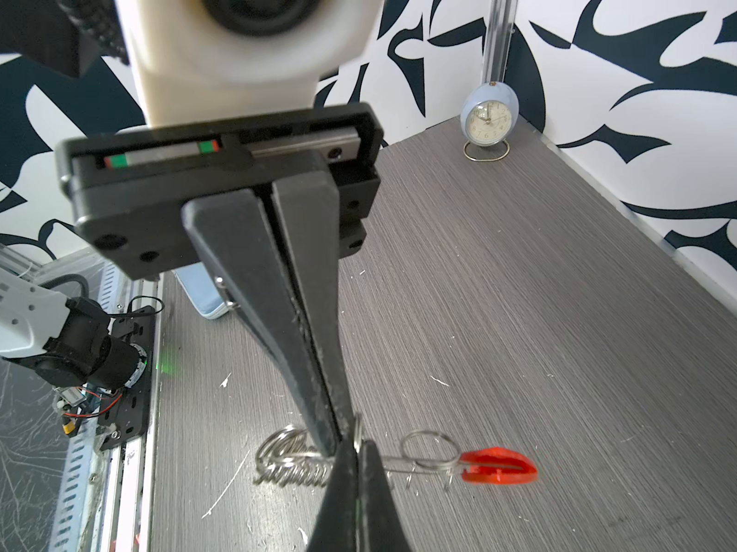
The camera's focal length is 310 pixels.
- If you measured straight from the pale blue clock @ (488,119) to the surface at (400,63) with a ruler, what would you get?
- 20.6cm
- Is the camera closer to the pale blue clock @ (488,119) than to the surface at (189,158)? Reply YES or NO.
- NO
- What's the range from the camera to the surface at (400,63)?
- 58.5cm
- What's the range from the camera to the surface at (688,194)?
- 40.1cm
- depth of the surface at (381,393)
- 38.1cm
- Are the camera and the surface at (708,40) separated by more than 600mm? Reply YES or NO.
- NO
